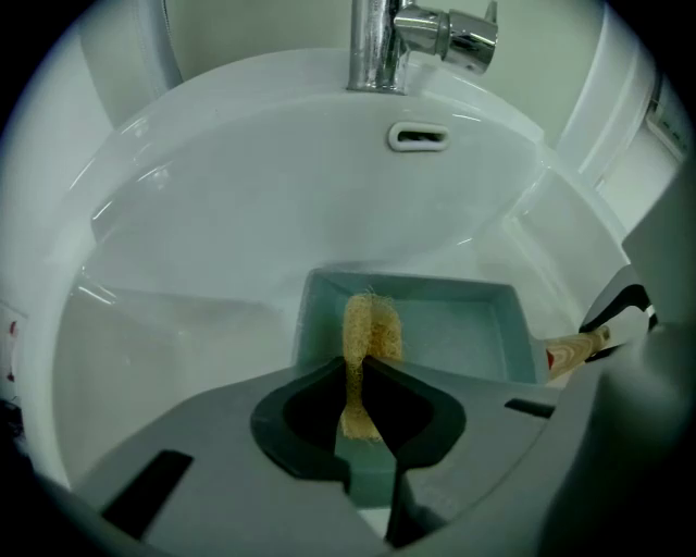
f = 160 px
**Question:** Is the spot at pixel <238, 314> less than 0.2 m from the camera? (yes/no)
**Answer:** yes

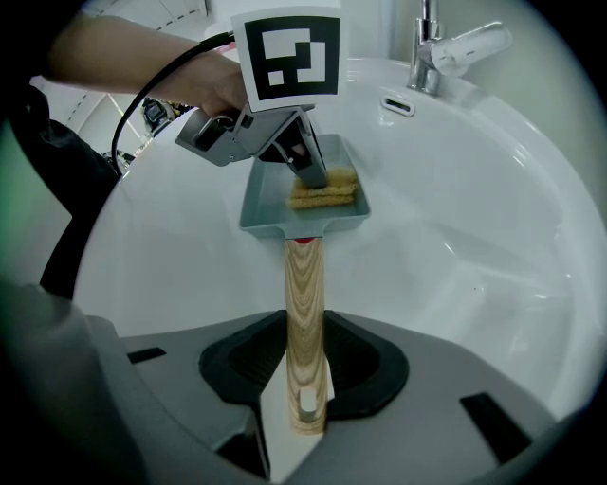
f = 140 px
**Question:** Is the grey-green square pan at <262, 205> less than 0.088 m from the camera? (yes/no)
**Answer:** no

